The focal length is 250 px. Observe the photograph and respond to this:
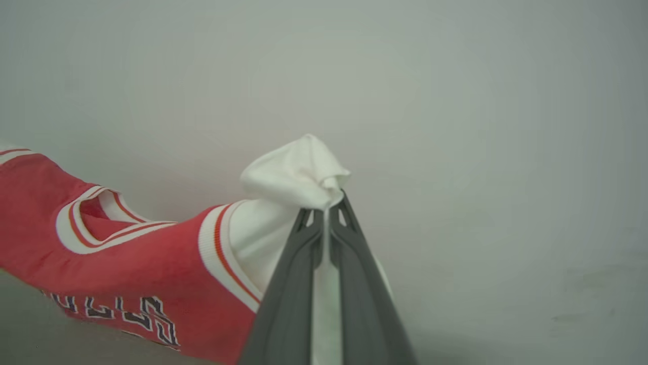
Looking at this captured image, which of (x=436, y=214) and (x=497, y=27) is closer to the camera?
(x=497, y=27)

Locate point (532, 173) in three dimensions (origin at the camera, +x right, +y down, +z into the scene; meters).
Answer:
(0.243, -0.006, 0.277)

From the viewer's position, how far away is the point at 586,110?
238mm

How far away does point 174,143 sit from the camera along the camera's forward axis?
0.322 metres

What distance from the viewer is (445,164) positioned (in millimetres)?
287

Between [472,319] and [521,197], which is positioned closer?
[521,197]

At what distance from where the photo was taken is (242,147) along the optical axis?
311mm

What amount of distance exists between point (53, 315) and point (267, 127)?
0.374 metres

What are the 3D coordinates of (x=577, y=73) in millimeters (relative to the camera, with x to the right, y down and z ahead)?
(247, -102, 224)

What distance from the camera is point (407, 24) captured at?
0.228m

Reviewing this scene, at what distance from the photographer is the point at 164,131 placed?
1.033ft

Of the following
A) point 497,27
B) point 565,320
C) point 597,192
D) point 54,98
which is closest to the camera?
point 497,27

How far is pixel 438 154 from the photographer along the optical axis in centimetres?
28.2

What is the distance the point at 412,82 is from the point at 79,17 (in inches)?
15.02

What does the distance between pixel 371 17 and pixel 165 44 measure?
0.721ft

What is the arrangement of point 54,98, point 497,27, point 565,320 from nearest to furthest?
1. point 497,27
2. point 54,98
3. point 565,320

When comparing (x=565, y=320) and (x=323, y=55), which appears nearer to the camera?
(x=323, y=55)

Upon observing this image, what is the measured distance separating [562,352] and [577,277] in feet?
0.636

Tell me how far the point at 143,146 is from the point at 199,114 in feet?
0.344

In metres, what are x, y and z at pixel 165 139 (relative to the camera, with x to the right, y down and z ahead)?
(-0.205, -0.052, 0.321)

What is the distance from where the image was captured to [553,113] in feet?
0.804

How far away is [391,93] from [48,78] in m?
0.434

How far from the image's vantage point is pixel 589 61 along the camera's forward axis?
0.218 meters
